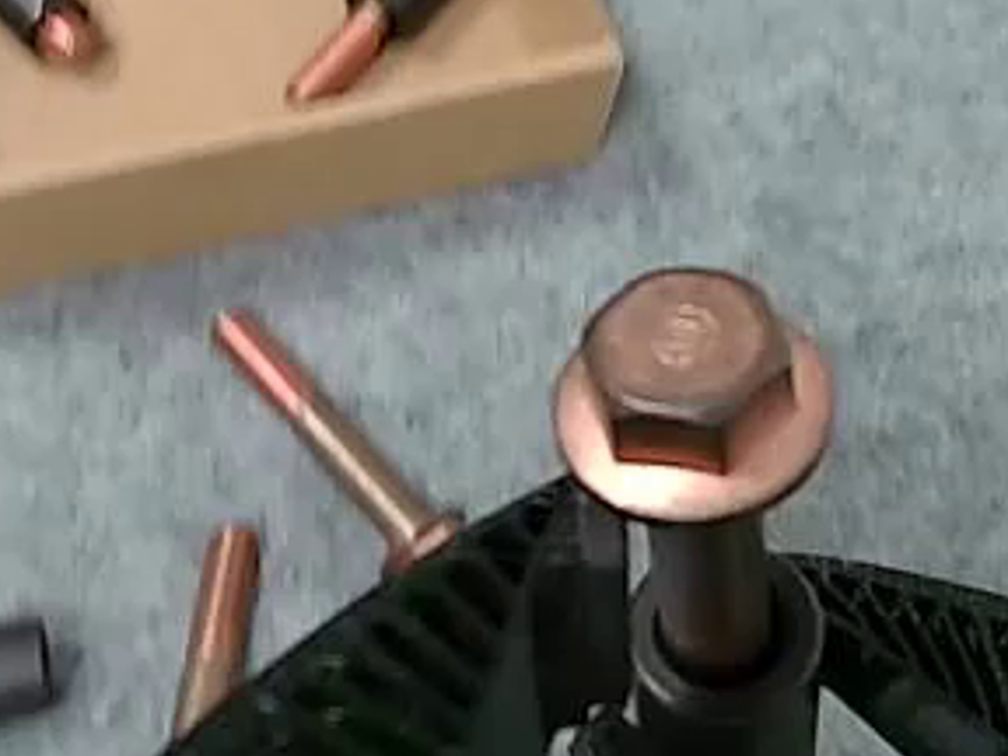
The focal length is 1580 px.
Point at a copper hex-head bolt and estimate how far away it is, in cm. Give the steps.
Pixel: (691, 393)
Edges: (559, 430), (784, 495)
Size in pixels = √((784 − 559)² + (495 − 430)²) = 234 px
Physical size ≈ 1.8 cm
Distance from the camera = focal length × physical size / size in pixels = 1580 × 1.8 / 234 = 12.2 cm
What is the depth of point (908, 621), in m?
0.17
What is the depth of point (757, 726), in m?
0.15
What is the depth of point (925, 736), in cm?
16.5
